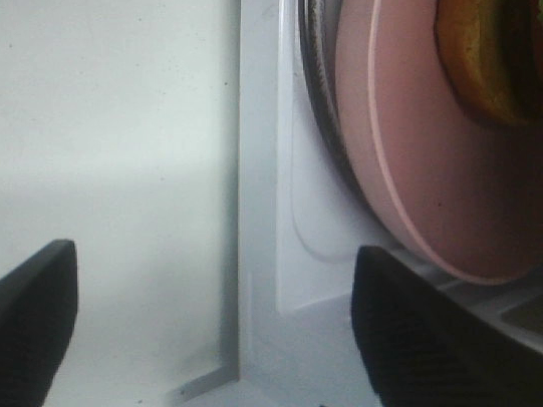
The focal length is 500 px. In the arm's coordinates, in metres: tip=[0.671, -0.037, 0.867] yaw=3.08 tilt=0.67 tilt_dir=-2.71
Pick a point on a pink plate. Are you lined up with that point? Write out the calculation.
Pink plate: pixel (413, 156)
Going straight down, the gripper lands at: (84, 216)
Gap right in the image ~ 0.132 m
Gap up in the image ~ 0.021 m
Image right, in the arm's axes = (cos(yaw), sin(yaw)) = (cos(3.08), sin(3.08)) = (-0.998, 0.062)
Image up, in the arm's axes = (-sin(yaw), cos(yaw)) = (-0.062, -0.998)
Move = gap right * image right + gap up * image up = 0.132 * (-0.998, 0.062) + 0.021 * (-0.062, -0.998) = (-0.133, -0.013) m
Goal = tip + move = (0.671, -0.037) + (-0.133, -0.013) = (0.538, -0.050) m
Distance to move = sqrt((-0.133)**2 + (-0.013)**2) = 0.134 m
Lined up (within 0.02 m)? 0.134 >= 0.02, so no
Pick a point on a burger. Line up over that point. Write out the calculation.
Burger: pixel (483, 37)
Going straight down, the gripper lands at: (84, 216)
Gap right in the image ~ 0.143 m
Gap up in the image ~ 0.072 m
Image right, in the arm's axes = (cos(yaw), sin(yaw)) = (cos(3.08), sin(3.08)) = (-0.998, 0.062)
Image up, in the arm's axes = (-sin(yaw), cos(yaw)) = (-0.062, -0.998)
Move = gap right * image right + gap up * image up = 0.143 * (-0.998, 0.062) + 0.072 * (-0.062, -0.998) = (-0.147, -0.063) m
Goal = tip + move = (0.671, -0.037) + (-0.147, -0.063) = (0.524, -0.100) m
Distance to move = sqrt((-0.147)**2 + (-0.063)**2) = 0.160 m
Lined up already (within 0.02 m)? 0.160 >= 0.02, so no
